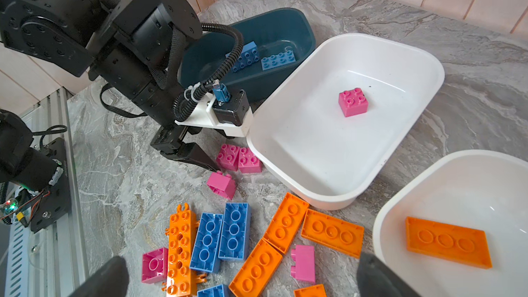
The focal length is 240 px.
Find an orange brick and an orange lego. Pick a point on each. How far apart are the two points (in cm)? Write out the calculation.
Orange brick: pixel (261, 263), depth: about 27.4 cm
Orange lego: pixel (458, 244), depth: about 23.1 cm
Gap in the image plane: about 19.4 cm
Depth gap = 27.4 - 23.1 = 4.3 cm
Straight-line distance = sqrt(gap in the image plane^2 + depth gap^2) = sqrt(19.4^2 + 4.3^2) = 19.9 cm
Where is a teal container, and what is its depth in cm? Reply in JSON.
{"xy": [280, 30], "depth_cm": 48.0}
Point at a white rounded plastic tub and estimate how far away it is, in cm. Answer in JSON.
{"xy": [325, 152], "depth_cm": 33.7}
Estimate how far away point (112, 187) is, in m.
0.42
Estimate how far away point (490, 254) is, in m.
0.23
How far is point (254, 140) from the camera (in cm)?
31.6
